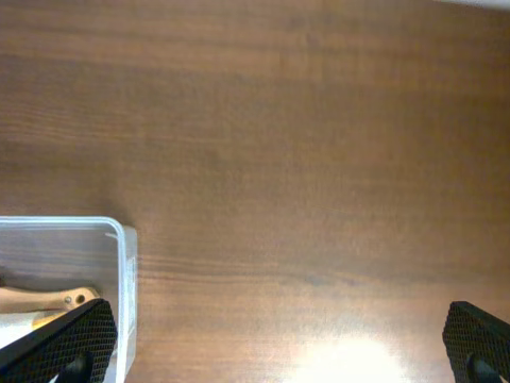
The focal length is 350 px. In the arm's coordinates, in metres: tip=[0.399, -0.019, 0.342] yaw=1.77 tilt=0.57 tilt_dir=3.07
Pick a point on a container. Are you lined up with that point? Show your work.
Container: at (44, 253)
Where the gripper would land: (231, 249)
Offset right in the picture ≈ -0.222 m
Offset up in the picture ≈ -0.005 m
Picture right, in the arm's axes = (cos(yaw), sin(yaw)) = (cos(1.77), sin(1.77)) = (-0.198, 0.980)
Picture up, in the arm's axes = (-sin(yaw), cos(yaw)) = (-0.980, -0.198)
Move = offset right × picture right + offset up × picture up = -0.222 × (-0.198, 0.980) + (-0.005) × (-0.980, -0.198) = (0.049, -0.217) m
New position = tip + move = (0.399, -0.019) + (0.049, -0.217) = (0.448, -0.236) m
Length of the move = √(0.049² + (-0.217)²) = 0.222 m
Lined up (within 0.02 m)? 0.222 ≥ 0.02, so no
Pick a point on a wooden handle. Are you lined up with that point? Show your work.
Wooden handle: at (1, 299)
Where the gripper would land: (231, 249)
Offset right in the picture ≈ -0.254 m
Offset up in the picture ≈ -0.054 m
Picture right, in the arm's axes = (cos(yaw), sin(yaw)) = (cos(1.77), sin(1.77)) = (-0.198, 0.980)
Picture up, in the arm's axes = (-sin(yaw), cos(yaw)) = (-0.980, -0.198)
Move = offset right × picture right + offset up × picture up = -0.254 × (-0.198, 0.980) + (-0.054) × (-0.980, -0.198) = (0.103, -0.238) m
New position = tip + move = (0.399, -0.019) + (0.103, -0.238) = (0.502, -0.257) m
Length of the move = √(0.103² + (-0.238)²) = 0.259 m
Lined up (within 0.02 m)? 0.259 ≥ 0.02, so no
